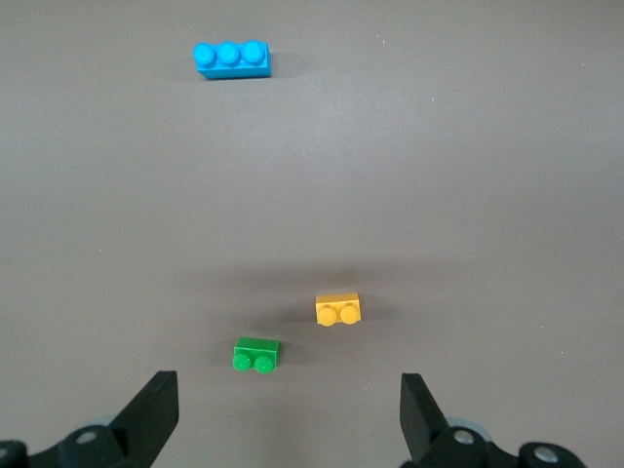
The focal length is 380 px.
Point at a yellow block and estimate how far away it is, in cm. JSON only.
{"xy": [337, 310], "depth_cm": 53.8}
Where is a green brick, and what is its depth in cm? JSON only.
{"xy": [257, 354], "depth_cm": 53.1}
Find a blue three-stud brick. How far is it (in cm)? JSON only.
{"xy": [231, 58], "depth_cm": 47.3}
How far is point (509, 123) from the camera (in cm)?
51.7
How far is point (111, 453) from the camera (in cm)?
9.9
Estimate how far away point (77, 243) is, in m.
0.564
